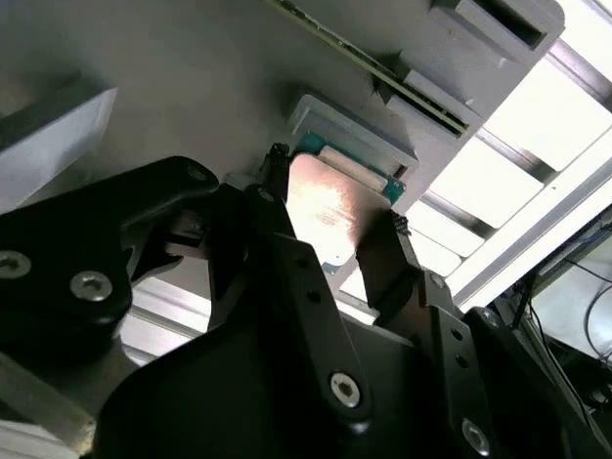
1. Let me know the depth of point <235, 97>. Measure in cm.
16.1 cm
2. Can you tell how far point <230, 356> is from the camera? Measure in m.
0.068 m
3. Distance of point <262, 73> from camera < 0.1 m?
no
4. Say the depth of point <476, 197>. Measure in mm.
195 mm
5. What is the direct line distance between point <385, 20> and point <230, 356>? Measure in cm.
13.3 cm
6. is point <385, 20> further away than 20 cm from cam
no
